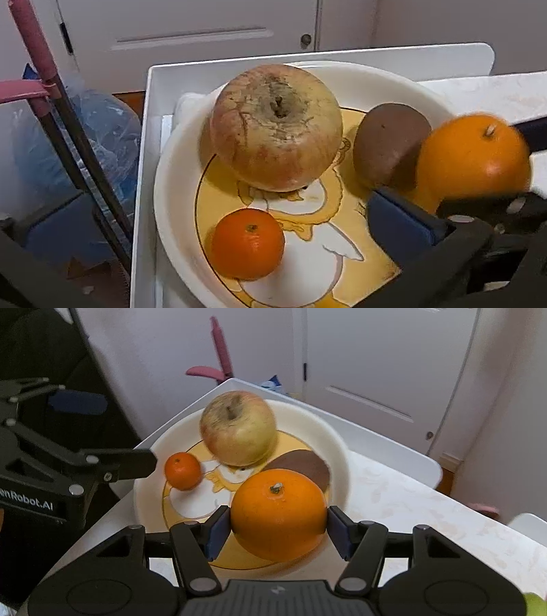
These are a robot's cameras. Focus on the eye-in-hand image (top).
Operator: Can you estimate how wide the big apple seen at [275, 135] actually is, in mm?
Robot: About 70 millimeters across.
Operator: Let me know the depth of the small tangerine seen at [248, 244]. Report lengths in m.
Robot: Close to 0.206 meters.
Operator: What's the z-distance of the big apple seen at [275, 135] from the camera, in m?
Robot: 0.224 meters.
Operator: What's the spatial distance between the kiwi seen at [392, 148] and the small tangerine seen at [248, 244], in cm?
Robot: It comes to 9.9 centimeters.
